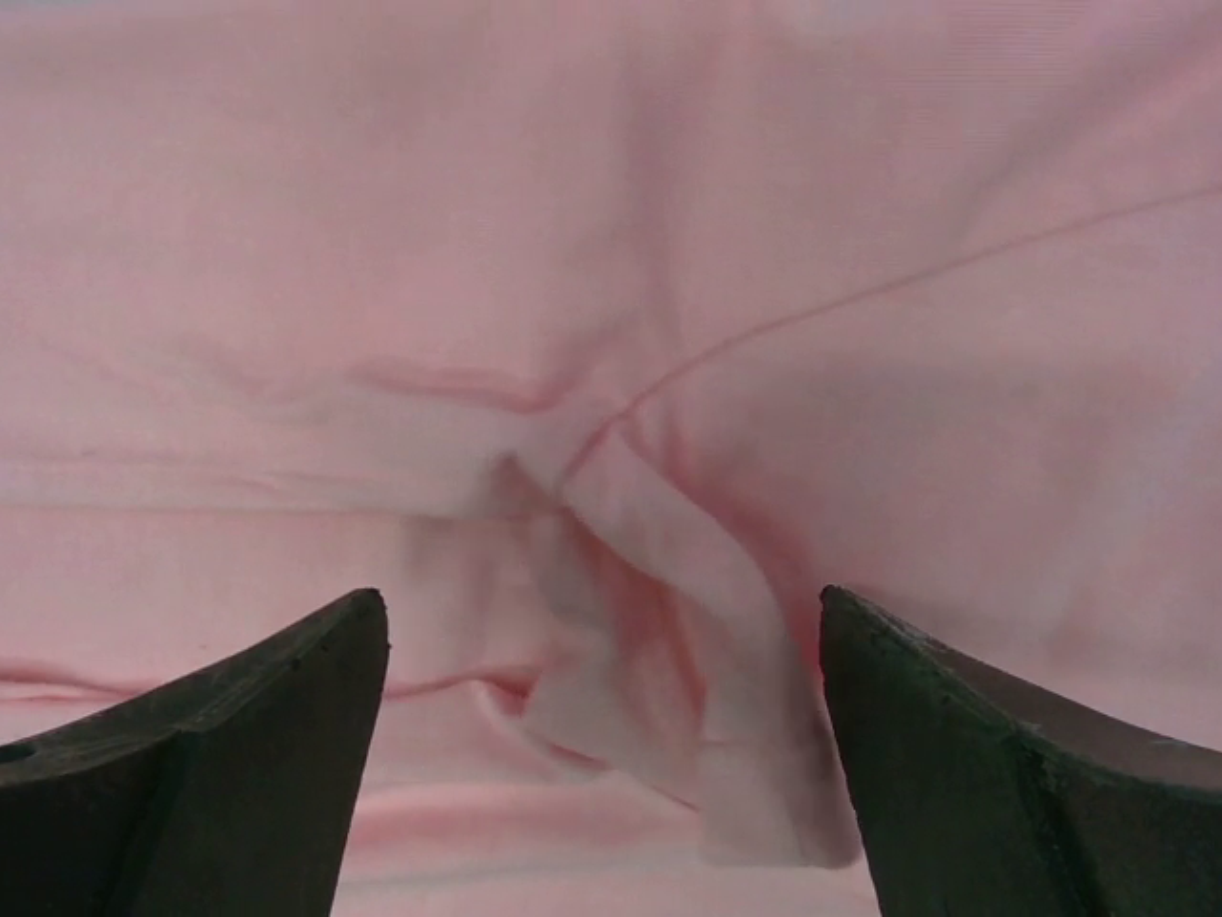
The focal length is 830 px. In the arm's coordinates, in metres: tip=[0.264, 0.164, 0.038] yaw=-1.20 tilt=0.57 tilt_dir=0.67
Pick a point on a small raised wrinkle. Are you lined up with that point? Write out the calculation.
Small raised wrinkle: pixel (646, 593)
Spot straight below the gripper: (621, 571)
Offset right in the picture ≈ 0.006 m
Offset up in the picture ≈ -0.004 m
Picture right, in the arm's axes = (cos(yaw), sin(yaw)) = (cos(-1.20), sin(-1.20)) = (0.362, -0.932)
Picture up, in the arm's axes = (-sin(yaw), cos(yaw)) = (0.932, 0.362)
Move = offset right × picture right + offset up × picture up = 0.006 × (0.362, -0.932) + (-0.004) × (0.932, 0.362) = (-0.002, -0.007) m
Target = tip + move = (0.264, 0.164) + (-0.002, -0.007) = (0.262, 0.157) m
Distance to move = √((-0.002)² + (-0.007)²) = 0.007 m
Lined up (within 0.02 m)? 0.007 < 0.02, so yes
